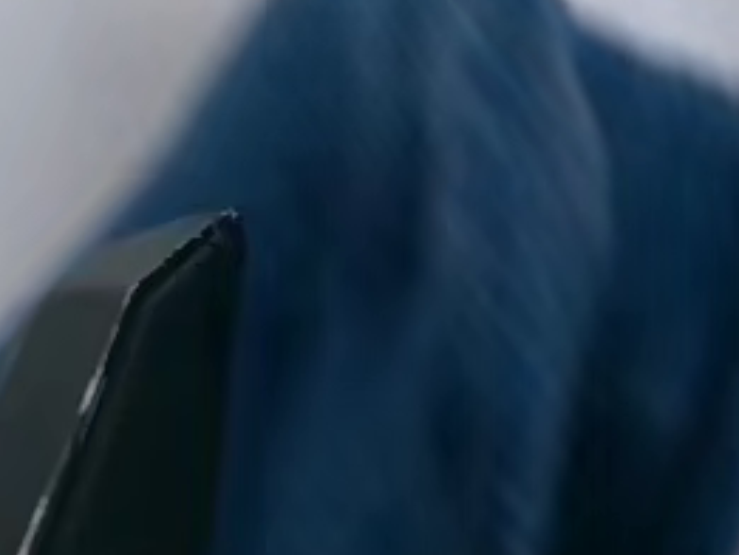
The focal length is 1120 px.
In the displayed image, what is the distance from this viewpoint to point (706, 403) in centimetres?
10.3

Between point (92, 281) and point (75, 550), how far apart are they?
20 millimetres

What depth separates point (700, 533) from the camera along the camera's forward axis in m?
0.10

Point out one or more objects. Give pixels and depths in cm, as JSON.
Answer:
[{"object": "blurred blue fabric", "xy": [494, 358], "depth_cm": 9.6}]

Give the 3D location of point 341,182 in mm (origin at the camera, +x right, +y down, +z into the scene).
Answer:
(-3, -9, 108)

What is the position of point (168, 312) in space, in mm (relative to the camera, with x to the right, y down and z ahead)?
(-14, 2, 81)

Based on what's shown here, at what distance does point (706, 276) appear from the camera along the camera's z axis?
10.6 cm

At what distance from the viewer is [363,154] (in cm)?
10.8

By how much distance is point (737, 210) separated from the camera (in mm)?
109

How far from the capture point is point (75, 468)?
0.218 feet

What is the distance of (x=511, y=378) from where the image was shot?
9.5 cm

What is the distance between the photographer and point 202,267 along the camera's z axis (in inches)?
3.48
